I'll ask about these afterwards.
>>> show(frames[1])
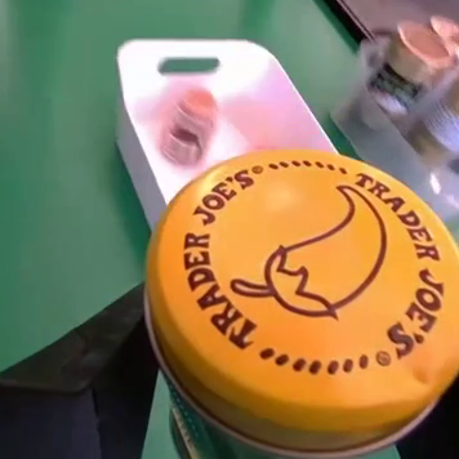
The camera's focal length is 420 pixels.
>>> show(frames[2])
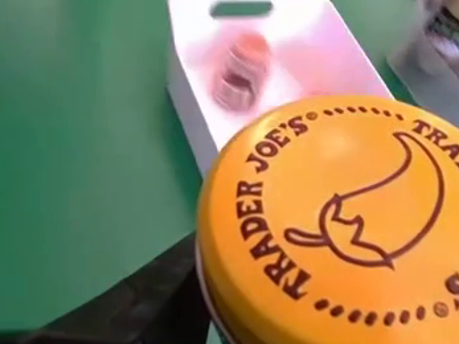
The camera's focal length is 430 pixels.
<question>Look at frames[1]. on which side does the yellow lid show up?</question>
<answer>right</answer>
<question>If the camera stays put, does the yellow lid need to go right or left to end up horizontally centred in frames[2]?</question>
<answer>left</answer>
